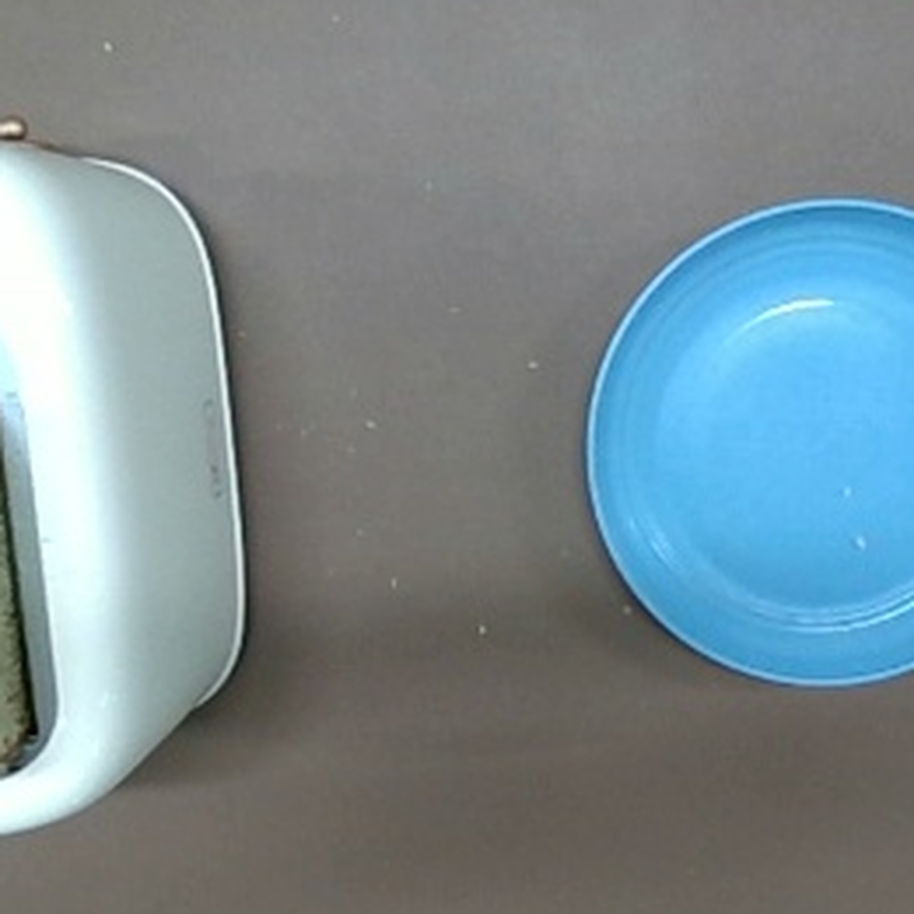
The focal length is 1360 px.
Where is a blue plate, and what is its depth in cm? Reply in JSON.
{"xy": [835, 442], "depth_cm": 56.5}
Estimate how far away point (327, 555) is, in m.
0.576
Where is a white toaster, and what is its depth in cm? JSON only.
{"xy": [117, 453], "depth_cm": 42.6}
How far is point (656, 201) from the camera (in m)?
0.556
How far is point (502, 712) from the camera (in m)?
0.586
